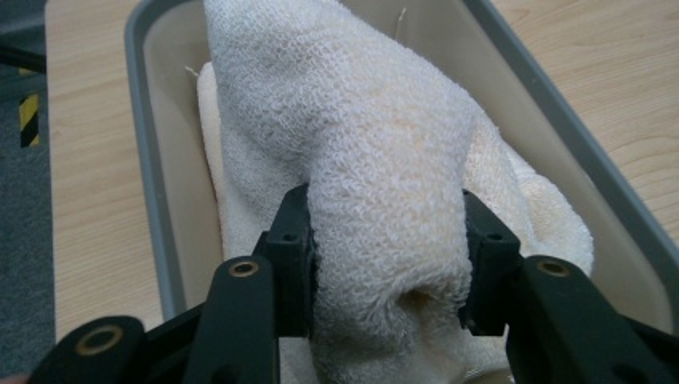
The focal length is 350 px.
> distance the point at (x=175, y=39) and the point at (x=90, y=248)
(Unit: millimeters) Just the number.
149
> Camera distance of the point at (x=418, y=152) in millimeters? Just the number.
82
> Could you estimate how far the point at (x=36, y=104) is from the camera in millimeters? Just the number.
1019
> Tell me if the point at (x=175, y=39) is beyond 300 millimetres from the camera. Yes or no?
No
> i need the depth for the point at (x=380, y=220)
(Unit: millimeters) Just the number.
77
